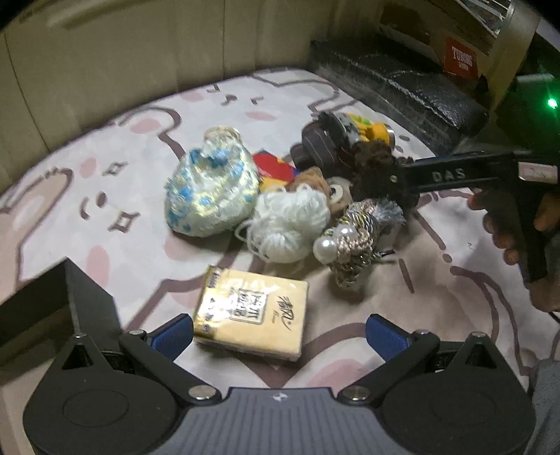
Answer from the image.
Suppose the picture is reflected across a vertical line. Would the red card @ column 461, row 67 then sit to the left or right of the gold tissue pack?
left
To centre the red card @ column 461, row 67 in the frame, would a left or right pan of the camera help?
right
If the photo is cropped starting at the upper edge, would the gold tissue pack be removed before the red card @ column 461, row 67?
no
